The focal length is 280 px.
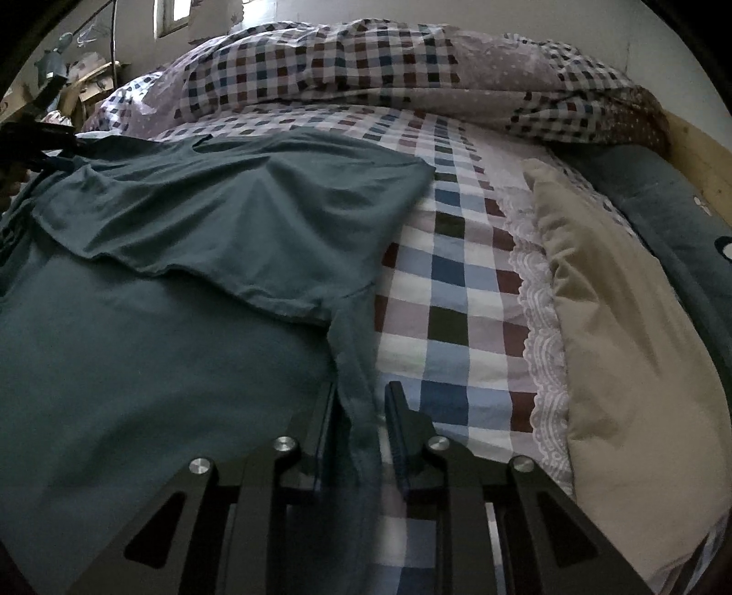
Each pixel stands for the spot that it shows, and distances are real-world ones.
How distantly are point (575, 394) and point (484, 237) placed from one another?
13.8 cm

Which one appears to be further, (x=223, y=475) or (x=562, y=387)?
(x=562, y=387)

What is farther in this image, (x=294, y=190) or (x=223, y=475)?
(x=294, y=190)

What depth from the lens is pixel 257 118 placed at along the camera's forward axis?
15.67 inches

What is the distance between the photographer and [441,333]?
0.153 meters

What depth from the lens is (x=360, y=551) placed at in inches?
3.10

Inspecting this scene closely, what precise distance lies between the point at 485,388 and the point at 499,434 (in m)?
0.026

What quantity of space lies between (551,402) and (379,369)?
10.1 centimetres

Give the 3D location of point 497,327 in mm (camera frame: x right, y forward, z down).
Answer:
(82, 158, 5)

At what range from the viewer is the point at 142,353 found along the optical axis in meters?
0.116

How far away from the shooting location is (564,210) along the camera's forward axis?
0.177m

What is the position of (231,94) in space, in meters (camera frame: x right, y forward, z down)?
(-0.299, 0.443, -0.514)

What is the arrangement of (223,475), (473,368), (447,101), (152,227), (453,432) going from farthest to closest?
1. (447,101)
2. (152,227)
3. (473,368)
4. (453,432)
5. (223,475)

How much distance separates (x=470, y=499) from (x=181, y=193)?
293 millimetres

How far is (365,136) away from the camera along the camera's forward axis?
0.330 meters

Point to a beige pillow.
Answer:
(632,366)

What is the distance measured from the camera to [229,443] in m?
0.101

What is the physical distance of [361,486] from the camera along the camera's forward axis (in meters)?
0.095
